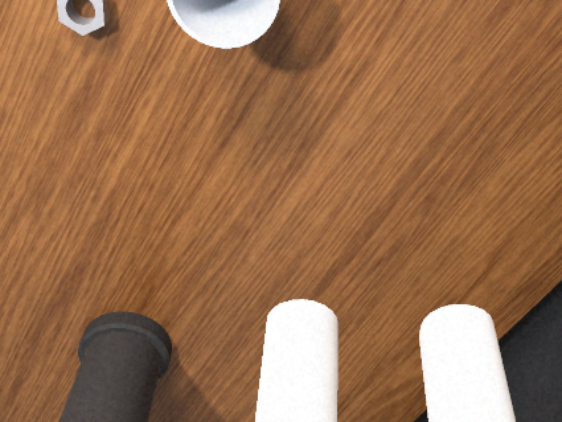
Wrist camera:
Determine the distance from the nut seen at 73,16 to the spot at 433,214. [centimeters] about 33.8 centimeters
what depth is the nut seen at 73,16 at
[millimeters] about 468 millimeters
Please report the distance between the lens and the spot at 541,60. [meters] about 0.488 meters
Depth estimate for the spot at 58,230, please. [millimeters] about 584 millimeters
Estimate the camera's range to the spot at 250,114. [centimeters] about 51.8 centimeters
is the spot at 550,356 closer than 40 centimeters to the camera no
